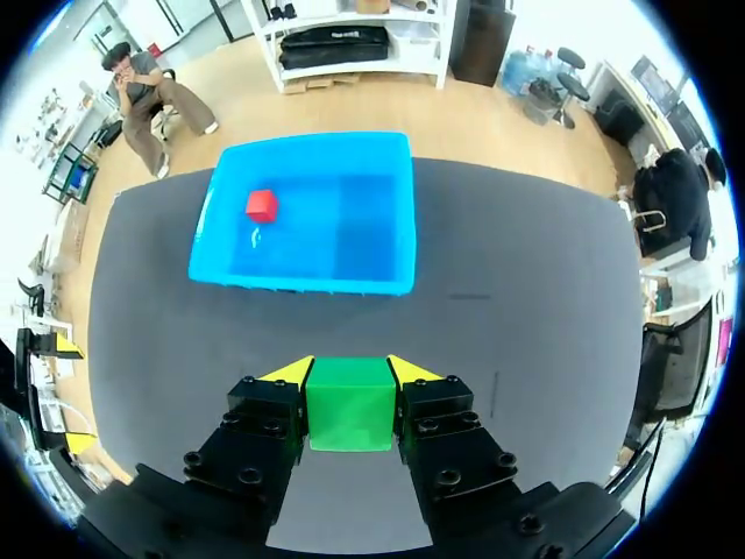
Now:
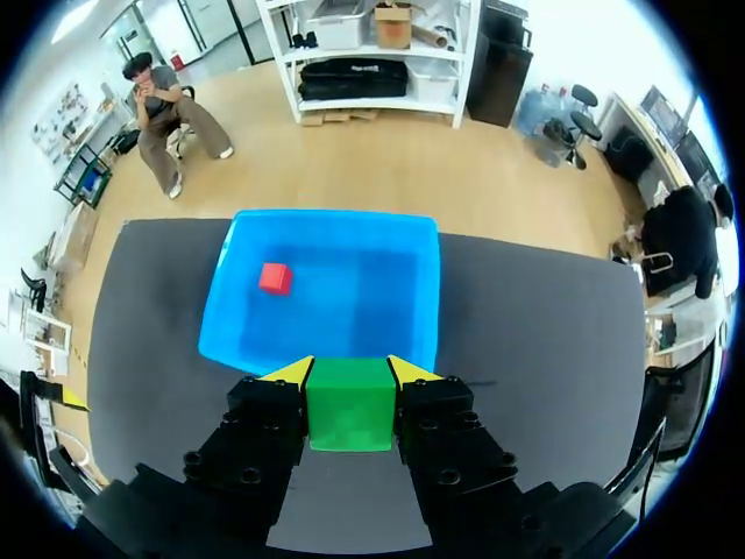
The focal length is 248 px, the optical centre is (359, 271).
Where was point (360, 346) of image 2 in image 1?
[344, 268]
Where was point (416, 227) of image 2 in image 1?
[390, 145]
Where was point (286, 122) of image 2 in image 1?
[269, 93]
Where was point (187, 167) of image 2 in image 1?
[173, 147]
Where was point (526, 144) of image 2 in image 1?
[512, 103]
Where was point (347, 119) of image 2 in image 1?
[330, 84]
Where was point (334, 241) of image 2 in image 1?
[315, 168]
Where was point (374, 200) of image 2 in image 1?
hidden
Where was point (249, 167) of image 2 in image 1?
[235, 138]
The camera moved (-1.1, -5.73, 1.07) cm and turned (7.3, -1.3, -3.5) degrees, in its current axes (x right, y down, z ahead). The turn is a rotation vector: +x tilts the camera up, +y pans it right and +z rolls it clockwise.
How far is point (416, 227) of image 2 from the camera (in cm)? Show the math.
Same point in image 1: (390, 145)
Lens distortion: too large to triangulate
Depth ≈ 23.9 cm
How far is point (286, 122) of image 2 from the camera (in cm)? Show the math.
Same point in image 1: (269, 93)
Lens distortion: too large to triangulate
Depth ≈ 155.4 cm
